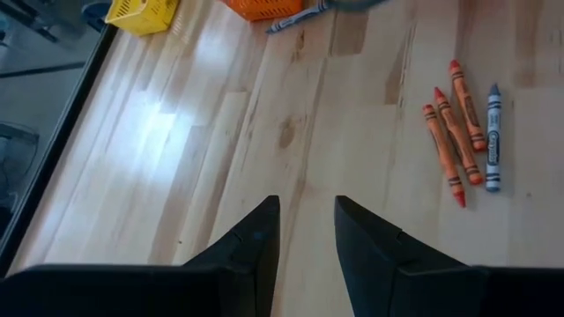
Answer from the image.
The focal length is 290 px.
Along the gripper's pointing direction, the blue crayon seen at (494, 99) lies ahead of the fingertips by 5.3 inches.
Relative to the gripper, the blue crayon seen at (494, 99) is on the right.
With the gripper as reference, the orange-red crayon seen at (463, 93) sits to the right.
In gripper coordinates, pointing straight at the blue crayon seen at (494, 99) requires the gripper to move up.
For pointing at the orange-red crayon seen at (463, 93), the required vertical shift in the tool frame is up.
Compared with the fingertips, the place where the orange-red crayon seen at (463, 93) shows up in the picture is higher.
